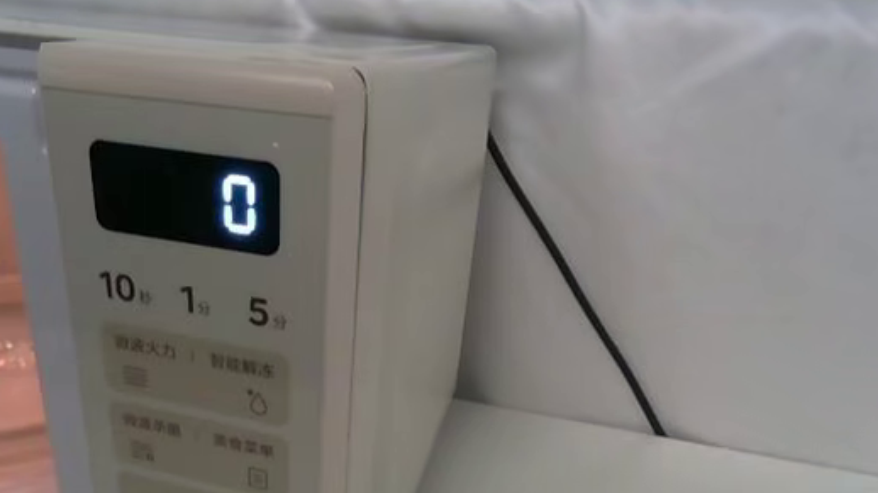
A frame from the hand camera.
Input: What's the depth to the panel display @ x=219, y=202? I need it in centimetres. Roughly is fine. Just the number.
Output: 17
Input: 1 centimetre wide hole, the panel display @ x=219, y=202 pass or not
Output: no
